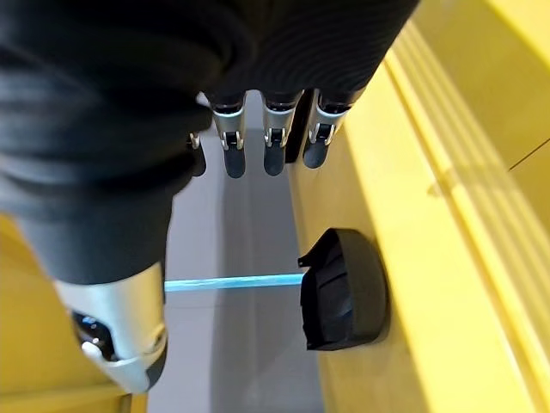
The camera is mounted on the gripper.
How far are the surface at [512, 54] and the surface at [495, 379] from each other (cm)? 27.9 cm
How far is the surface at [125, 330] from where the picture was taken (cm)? 8.7 cm
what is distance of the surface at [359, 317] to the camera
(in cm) 25.7 cm
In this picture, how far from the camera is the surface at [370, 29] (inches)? 2.8 in
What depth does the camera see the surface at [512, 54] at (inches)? 9.7 in
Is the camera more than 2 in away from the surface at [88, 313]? yes
